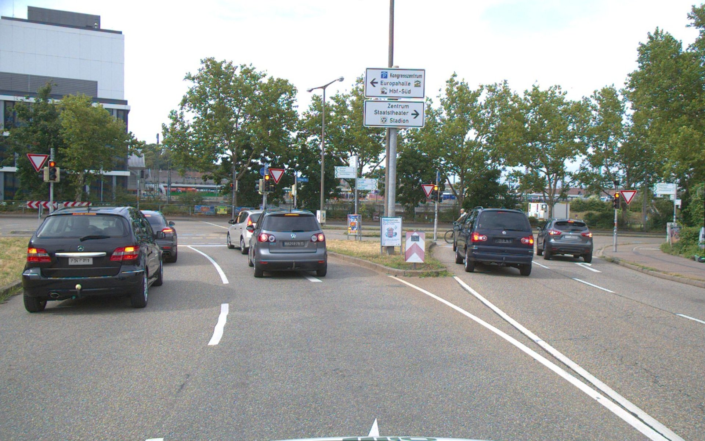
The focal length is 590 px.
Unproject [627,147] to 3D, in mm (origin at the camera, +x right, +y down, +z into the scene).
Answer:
(30363, -7507, 66934)

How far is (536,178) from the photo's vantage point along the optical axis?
227ft

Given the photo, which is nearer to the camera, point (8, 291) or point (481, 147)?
point (8, 291)

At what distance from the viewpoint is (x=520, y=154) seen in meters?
58.4

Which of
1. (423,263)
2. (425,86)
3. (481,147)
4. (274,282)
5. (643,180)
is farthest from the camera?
(643,180)

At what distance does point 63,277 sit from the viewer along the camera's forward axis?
877 centimetres

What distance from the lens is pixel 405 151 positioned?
198ft

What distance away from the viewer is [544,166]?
64.5 metres

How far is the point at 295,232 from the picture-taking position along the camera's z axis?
13.7m

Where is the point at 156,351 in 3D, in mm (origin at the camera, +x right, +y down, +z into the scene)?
(-2325, 1478, 6827)

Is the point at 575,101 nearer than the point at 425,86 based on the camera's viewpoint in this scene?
No

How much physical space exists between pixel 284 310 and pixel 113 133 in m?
42.2

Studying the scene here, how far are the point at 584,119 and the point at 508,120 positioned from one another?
1212cm

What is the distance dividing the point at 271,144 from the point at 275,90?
4313 mm

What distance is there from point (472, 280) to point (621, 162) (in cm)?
6750

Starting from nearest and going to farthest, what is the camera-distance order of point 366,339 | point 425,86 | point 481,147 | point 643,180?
1. point 366,339
2. point 425,86
3. point 481,147
4. point 643,180

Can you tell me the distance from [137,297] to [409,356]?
4.87m

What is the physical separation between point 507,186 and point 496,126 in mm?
6834

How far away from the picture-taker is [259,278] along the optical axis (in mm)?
13907

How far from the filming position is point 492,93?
58.6 meters

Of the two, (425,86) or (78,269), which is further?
(425,86)

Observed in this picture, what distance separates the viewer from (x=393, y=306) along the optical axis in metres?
10.3

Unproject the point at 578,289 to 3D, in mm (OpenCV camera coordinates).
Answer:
(4962, 1552, 13327)
